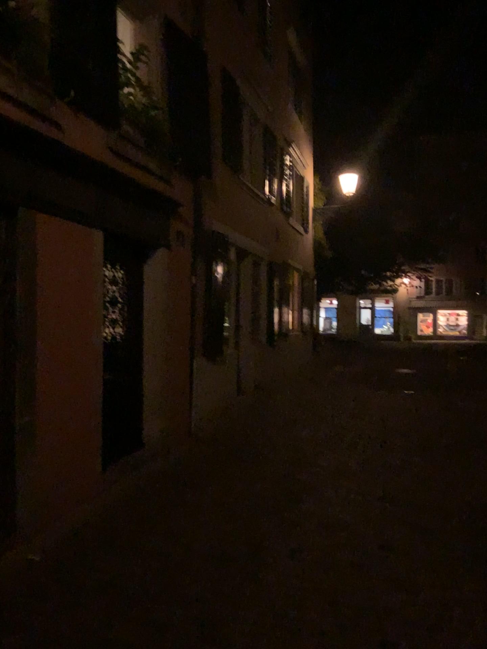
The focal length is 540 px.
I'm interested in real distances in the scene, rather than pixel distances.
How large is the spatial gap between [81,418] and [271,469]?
5.74 ft

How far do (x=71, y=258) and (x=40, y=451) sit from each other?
1369mm

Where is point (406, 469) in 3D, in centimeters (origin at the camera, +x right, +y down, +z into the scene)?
(144, 134, 478)

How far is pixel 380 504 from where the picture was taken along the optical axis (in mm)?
3977

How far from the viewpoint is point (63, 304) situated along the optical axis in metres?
3.87

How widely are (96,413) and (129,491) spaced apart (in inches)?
26.1

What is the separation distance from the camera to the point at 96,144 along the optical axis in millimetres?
4203

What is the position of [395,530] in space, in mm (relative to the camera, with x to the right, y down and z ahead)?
(1003, 1391, 3545)

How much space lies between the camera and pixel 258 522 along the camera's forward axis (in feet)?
12.2

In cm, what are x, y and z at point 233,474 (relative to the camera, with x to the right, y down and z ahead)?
(-8, 135, 468)

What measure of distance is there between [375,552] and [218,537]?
3.23 ft

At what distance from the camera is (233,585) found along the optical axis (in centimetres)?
294

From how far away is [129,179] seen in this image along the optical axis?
15.4 feet

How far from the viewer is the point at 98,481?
4.37 m

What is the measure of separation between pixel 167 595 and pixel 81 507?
4.39 feet

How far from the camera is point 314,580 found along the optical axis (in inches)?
116

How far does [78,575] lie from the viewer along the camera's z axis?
9.85ft
